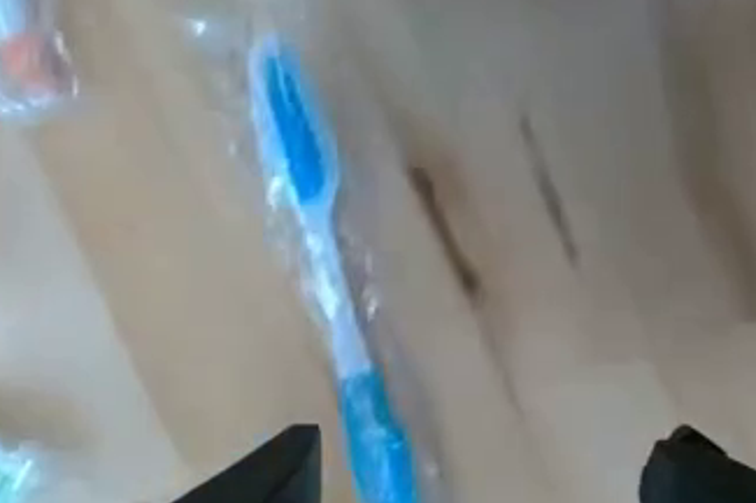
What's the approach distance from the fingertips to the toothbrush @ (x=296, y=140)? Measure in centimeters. It's 5.0 centimeters.
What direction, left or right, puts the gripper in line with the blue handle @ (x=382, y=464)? Easy: left.
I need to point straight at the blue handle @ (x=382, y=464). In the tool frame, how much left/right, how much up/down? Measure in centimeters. Move 1.7 centimeters to the left and 2.6 centimeters down.
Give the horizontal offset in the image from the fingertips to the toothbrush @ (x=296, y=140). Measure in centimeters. Something like 3.2 centimeters to the left.
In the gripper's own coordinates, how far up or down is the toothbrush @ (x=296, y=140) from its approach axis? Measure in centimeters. For the arm to point straight at the toothbrush @ (x=296, y=140), its up/down shift in gripper coordinates is 3.9 centimeters up.
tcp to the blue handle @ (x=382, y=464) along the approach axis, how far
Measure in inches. Around 1.7 inches forward.
